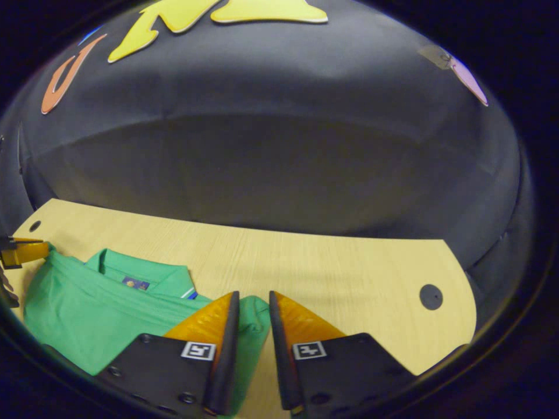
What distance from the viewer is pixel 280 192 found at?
9.55 inches

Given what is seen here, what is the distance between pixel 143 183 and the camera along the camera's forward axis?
0.232m

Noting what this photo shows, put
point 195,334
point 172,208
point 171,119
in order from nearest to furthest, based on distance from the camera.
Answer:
point 195,334 → point 171,119 → point 172,208

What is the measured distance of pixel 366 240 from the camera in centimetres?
27.9

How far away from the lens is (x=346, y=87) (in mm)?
151

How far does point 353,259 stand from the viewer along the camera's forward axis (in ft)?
0.788

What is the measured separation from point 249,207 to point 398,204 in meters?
0.231

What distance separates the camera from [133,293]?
138 millimetres

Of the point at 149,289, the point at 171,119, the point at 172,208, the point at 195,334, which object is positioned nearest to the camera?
the point at 195,334

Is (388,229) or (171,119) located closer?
(171,119)

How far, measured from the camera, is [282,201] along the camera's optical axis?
0.824ft

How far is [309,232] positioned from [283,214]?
0.188 feet

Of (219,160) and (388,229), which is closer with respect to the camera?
(219,160)

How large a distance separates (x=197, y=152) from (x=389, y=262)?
12.55 inches

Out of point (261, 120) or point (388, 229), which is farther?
point (388, 229)

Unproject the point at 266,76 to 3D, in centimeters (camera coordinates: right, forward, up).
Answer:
(-0.6, 14.9, 16.0)

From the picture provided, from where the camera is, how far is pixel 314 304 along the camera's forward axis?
0.175m

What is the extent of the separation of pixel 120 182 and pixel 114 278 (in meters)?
0.187

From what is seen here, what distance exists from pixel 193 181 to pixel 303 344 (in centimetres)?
24.2

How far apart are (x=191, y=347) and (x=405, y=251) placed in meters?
0.324

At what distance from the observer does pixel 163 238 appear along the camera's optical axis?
0.234 metres

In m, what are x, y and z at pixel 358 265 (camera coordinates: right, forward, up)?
(0.111, 0.230, -0.084)

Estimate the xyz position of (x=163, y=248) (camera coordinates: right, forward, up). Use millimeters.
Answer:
(-159, 217, -62)
